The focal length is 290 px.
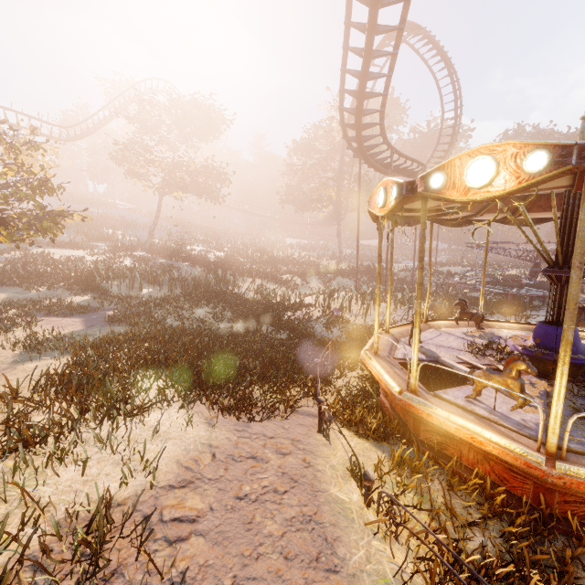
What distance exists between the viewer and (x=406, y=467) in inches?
176

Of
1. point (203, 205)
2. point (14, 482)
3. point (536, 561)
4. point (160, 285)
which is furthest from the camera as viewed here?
point (203, 205)

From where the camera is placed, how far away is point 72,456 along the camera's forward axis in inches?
142

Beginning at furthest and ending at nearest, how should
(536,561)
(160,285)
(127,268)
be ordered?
1. (127,268)
2. (160,285)
3. (536,561)

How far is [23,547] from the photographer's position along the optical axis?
2.49 meters

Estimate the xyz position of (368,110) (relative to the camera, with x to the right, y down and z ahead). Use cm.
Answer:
(378, -903, 1448)

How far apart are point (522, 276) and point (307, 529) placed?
130ft

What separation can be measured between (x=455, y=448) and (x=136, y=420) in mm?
5255

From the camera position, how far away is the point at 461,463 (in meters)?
4.77

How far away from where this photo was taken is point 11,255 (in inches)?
767

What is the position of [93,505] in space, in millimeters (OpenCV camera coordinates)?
(-2213, 2376, 3256)

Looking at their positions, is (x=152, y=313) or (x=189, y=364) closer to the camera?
(x=189, y=364)

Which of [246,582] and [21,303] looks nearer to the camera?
[246,582]

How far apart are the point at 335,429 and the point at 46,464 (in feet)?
15.8

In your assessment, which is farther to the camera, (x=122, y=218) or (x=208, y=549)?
(x=122, y=218)

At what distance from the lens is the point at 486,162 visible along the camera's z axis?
3604mm

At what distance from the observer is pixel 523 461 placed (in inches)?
141

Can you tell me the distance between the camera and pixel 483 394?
532cm

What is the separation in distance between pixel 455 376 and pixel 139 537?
9484 mm

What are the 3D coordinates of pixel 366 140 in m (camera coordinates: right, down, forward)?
(4.07, -8.32, 16.00)

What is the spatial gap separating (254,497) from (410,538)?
2.00 metres

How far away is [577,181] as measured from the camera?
3443 millimetres

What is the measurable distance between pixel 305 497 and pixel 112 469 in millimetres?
2522
